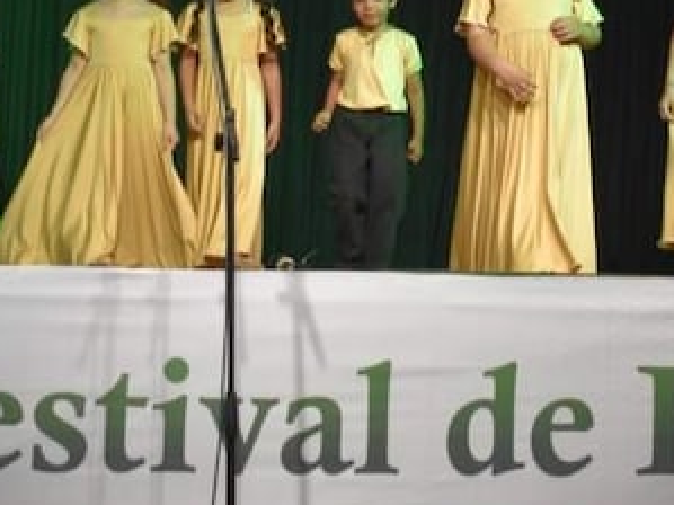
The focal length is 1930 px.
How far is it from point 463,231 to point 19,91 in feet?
9.96

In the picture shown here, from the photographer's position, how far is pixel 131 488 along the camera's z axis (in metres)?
4.20

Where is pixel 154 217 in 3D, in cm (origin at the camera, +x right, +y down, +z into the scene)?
(-63, -12, 666)

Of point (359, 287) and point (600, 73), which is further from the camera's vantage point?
point (600, 73)

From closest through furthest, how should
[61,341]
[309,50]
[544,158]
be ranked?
1. [61,341]
2. [544,158]
3. [309,50]

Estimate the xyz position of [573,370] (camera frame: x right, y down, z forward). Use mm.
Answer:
(526, 263, 4308)

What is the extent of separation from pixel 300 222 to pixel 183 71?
6.63 ft

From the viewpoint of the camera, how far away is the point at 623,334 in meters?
4.32

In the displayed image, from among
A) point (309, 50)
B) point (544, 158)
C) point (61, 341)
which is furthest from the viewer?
point (309, 50)

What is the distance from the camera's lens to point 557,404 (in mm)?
4300

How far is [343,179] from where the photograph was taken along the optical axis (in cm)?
667

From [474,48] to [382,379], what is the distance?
2048 millimetres

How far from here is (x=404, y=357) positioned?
4261mm

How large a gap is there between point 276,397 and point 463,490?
461 millimetres

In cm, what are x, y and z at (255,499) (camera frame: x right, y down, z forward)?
(-18, 54, 422)

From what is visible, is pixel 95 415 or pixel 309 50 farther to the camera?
pixel 309 50

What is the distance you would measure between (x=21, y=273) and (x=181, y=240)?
250 centimetres

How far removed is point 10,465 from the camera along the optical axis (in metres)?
4.17

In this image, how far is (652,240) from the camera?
8.78 meters

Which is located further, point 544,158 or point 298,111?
point 298,111

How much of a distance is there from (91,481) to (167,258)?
2.52 meters

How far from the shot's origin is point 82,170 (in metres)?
6.58

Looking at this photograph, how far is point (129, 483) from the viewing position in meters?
4.20
